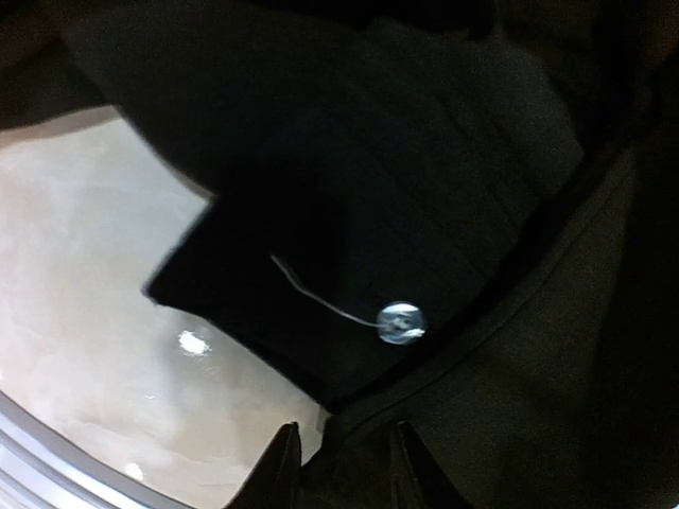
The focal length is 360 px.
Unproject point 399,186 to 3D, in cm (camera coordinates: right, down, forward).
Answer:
(1.4, -1.6, 8.3)

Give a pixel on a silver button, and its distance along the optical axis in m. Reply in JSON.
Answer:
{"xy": [400, 321], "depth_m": 0.091}

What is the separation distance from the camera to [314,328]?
8.9 cm

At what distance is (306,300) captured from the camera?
0.282 ft

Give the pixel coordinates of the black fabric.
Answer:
(424, 159)

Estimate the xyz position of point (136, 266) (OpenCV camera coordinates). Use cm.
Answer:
(-5.8, 0.4, 9.2)

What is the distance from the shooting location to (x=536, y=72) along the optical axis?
0.285 feet

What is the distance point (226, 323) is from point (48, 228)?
0.220 feet

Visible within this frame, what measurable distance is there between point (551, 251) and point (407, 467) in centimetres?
7.1

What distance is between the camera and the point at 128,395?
0.10 meters

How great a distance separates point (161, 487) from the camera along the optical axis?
10.3 centimetres

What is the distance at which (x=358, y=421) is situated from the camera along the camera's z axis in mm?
98

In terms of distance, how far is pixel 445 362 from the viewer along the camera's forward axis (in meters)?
0.10

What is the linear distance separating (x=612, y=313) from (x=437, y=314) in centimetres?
6.8

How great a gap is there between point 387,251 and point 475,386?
5.3 centimetres

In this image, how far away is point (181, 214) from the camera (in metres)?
0.09

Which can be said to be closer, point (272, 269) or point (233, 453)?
point (272, 269)
